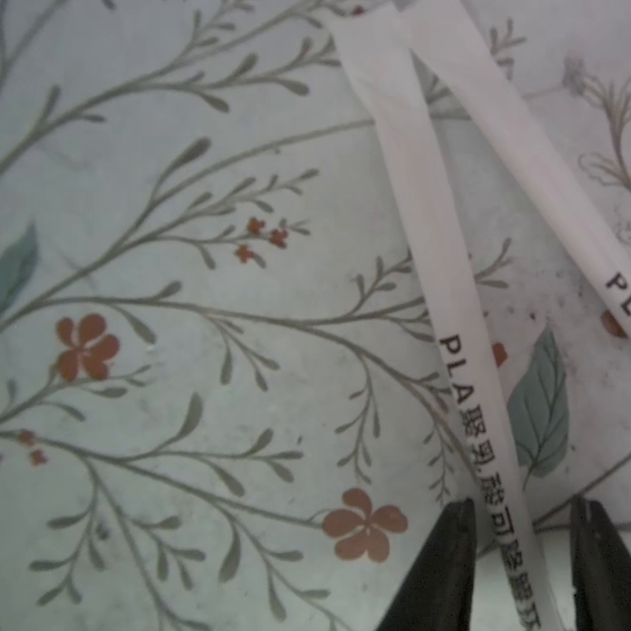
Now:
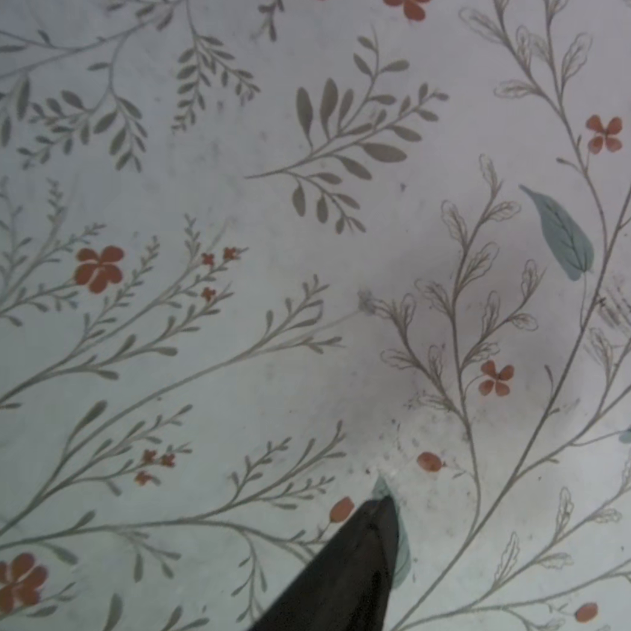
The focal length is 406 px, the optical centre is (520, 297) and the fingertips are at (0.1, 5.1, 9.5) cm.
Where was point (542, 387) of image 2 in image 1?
out of view
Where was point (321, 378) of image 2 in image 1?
[494, 172]
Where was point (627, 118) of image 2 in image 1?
out of view
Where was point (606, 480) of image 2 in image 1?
out of view
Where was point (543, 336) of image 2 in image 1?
out of view
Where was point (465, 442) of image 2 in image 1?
out of view
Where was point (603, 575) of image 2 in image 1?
out of view
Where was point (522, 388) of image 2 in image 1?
out of view
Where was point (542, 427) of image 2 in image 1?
out of view
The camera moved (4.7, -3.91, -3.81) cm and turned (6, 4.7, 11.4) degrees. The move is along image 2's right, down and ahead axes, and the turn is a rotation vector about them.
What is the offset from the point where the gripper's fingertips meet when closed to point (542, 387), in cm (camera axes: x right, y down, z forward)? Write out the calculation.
Same point in image 1: out of view, so can't triangulate
Depth by eye ≈ 13.9 cm
Right of the camera ≈ 0.8 cm
Down from the camera ≈ 2.9 cm
Offset = (right, down, depth) - fingertips = (0.8, 2.9, 13.9) - (0.1, 5.1, 9.5) = (0.7, -2.2, 4.4) cm
Would closing now pinch that exact spot? no
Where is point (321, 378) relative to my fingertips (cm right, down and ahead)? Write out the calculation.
Same point in image 1: (494, 172)
Lens distortion: small
With the camera's turn undone = (494, 172) rotated by (-6, -4.7, -11.4) degrees = (442, 227)
Disparity in y = 227 - 378 = -151 px
Pixels from centre = 227 - 297 = -70 px
Depth = (focal length · move down - pixels from centre · move ahead) / disparity = (406 · (-3.91) - (-70) · (-3.81)) / (-151) = (-1587.46 - 266.7) / (-151) = -1854.16 / (-151) = 12.3 cm
Right of the camera ≈ -6.0 cm
Down from the camera ≈ 2.3 cm
Offset = (right, down, depth) - fingertips = (-6.0, 2.3, 12.3) - (0.1, 5.1, 9.5) = (-6.1, -2.8, 2.8) cm
Would closing now pinch that exact spot? no
